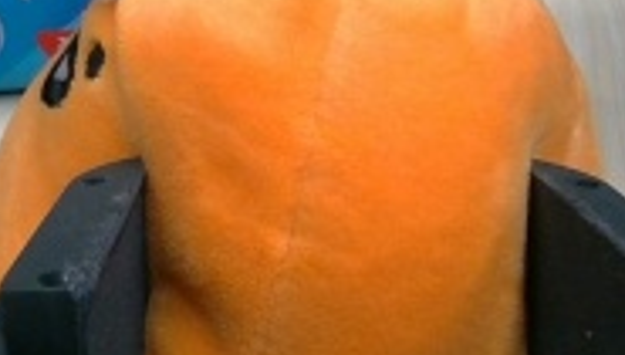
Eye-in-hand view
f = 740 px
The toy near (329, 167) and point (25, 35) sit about 22.7 cm from each other.
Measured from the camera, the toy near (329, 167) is 7.9 cm away.
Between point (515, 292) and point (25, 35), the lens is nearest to point (515, 292).
